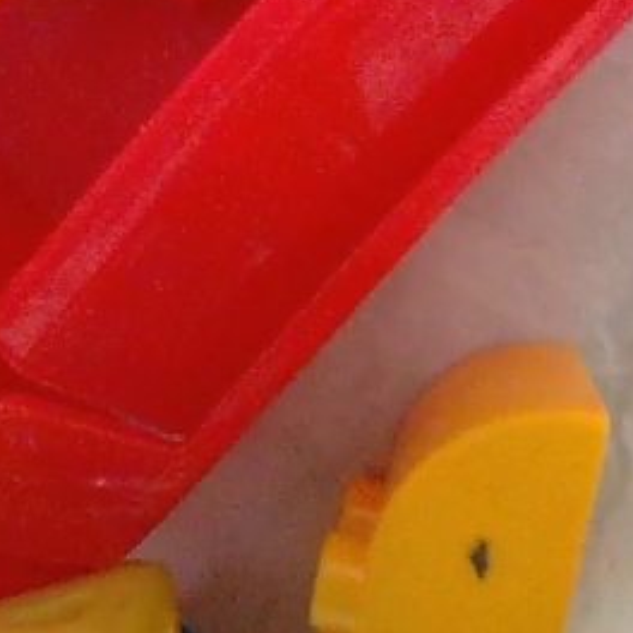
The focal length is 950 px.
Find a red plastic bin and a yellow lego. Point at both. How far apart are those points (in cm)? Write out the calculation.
Red plastic bin: at (113, 252), depth ≈ 6.2 cm
Yellow lego: at (449, 562), depth ≈ 8.5 cm
Offset in the image plane ≈ 3.6 cm
Depth offset = 8.5 - 6.2 = 2.3 cm
Total distance = sqrt(offset in the image plane^2 + depth offset^2) = sqrt(3.6^2 + 2.3^2) = 4.3 cm
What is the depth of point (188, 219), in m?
0.063
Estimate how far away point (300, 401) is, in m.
0.116
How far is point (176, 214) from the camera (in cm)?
6.2
